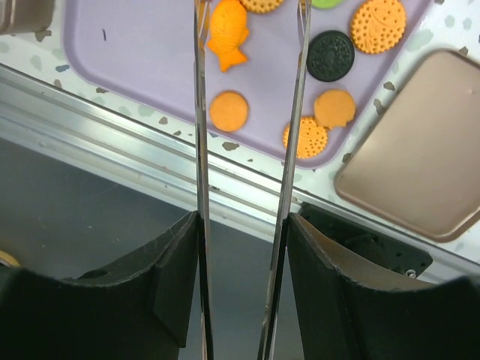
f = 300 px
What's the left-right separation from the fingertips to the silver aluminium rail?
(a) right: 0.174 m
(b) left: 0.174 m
(b) left: 0.174 m
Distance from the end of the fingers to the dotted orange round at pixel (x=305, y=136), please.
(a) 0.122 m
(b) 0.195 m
(b) 0.195 m
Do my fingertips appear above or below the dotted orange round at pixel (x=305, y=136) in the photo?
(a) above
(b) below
(b) below
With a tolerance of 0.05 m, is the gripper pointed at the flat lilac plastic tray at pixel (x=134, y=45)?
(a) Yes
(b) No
(b) No
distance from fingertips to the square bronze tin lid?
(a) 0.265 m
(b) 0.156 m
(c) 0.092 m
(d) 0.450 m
(a) 0.265 m
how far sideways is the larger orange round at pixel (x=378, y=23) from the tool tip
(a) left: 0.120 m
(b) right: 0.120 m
(b) right: 0.120 m
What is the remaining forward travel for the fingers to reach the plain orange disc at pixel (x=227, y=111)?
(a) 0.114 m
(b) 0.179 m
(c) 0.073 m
(b) 0.179 m
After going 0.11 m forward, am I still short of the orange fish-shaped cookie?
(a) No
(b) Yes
(b) Yes
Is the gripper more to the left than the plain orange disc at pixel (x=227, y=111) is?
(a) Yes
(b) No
(b) No
